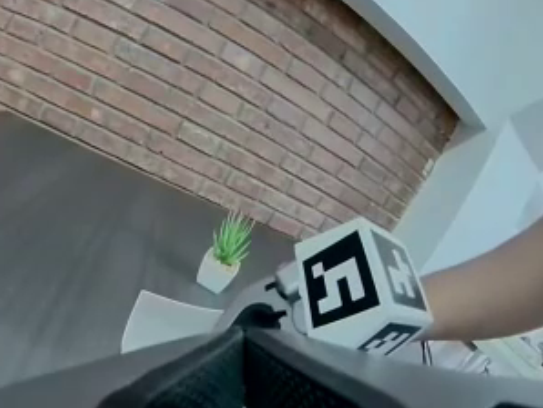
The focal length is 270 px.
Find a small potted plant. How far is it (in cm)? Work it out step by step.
Location: (230, 237)
Edge pixels: (207, 289), (243, 217)
Size in the image = √((243 - 207)² + (289 - 217)²) = 80 px
True size ≈ 11.9 cm
Depth = focal length × true size / size in the image = 270 × 11.9 / 80 = 40.2 cm
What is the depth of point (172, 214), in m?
0.579
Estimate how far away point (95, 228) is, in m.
0.390
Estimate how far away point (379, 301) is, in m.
0.130
